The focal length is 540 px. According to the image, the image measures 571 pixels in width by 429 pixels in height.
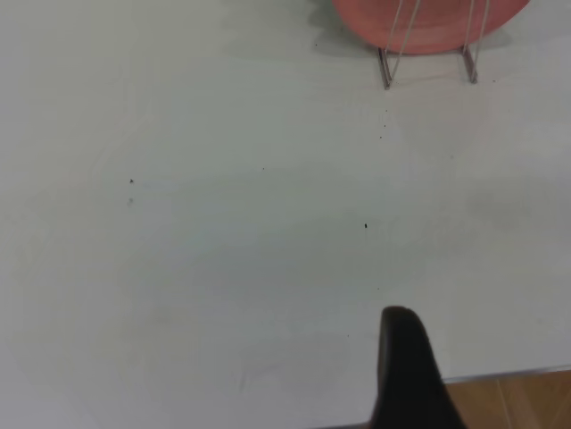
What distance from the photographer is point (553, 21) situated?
0.569 m

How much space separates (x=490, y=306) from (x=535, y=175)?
133 mm

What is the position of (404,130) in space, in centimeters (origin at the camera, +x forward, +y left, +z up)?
(51.4, -10.6, 8.5)

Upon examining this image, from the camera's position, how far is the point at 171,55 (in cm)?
56.3

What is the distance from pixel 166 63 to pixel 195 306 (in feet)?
0.859

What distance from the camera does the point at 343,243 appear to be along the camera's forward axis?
46.4cm

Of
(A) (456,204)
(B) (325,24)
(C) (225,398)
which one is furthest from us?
(B) (325,24)

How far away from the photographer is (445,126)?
515 mm

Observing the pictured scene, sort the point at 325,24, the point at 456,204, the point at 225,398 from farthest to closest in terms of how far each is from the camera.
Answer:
the point at 325,24 > the point at 456,204 > the point at 225,398

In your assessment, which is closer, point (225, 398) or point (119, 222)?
point (225, 398)

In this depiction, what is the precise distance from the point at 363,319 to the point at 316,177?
0.448 feet

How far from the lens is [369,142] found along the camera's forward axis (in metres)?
0.509

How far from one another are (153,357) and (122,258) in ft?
0.295

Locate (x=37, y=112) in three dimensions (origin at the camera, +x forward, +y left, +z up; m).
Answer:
(0.535, 0.246, 0.106)

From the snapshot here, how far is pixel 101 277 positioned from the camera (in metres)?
0.457

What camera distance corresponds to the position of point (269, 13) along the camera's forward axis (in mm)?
586

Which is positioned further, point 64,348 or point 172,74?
point 172,74

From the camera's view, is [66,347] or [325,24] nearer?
[66,347]

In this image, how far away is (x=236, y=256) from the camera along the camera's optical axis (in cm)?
46.2

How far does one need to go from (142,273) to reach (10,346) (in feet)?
0.371

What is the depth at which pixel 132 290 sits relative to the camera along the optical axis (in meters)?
0.451

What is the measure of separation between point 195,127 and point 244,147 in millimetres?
53

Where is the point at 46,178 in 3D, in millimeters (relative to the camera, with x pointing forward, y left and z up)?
(502, 223, 39)
